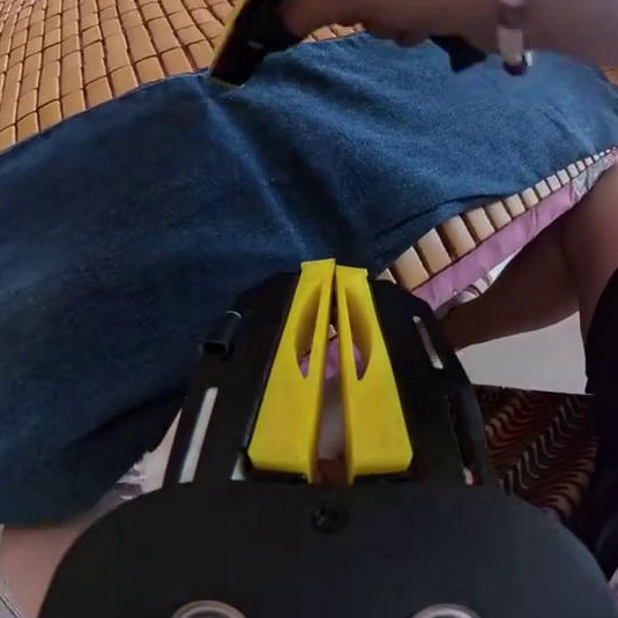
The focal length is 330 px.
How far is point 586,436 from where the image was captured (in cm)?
22.0

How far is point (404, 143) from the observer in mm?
189

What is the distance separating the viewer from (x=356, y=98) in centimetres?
19.2

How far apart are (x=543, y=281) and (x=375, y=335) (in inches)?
16.19

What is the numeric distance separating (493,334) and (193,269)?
0.524 metres

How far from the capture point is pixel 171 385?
15.0 centimetres

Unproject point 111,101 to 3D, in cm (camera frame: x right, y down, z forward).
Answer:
(-14.7, -14.1, 18.0)

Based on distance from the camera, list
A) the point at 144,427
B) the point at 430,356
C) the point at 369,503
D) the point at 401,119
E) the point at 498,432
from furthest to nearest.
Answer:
the point at 498,432, the point at 401,119, the point at 144,427, the point at 430,356, the point at 369,503

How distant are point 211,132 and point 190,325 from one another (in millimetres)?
116

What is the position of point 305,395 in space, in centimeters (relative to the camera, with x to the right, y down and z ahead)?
(-0.1, 2.1, 7.7)

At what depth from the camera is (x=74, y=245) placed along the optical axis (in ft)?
0.503

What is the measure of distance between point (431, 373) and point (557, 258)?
394 millimetres

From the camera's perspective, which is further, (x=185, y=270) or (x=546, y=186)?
(x=546, y=186)

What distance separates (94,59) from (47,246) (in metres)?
0.192

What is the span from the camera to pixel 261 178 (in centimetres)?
17.4

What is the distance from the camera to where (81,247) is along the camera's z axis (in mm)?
153

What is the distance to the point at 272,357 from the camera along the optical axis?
8.6 cm

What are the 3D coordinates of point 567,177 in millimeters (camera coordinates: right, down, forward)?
(245, -118, 229)

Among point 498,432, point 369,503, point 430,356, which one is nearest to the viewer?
point 369,503

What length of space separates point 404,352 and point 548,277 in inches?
15.93

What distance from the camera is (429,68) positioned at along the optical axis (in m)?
0.208

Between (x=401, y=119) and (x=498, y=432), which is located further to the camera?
(x=498, y=432)

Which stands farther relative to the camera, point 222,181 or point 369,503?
point 222,181
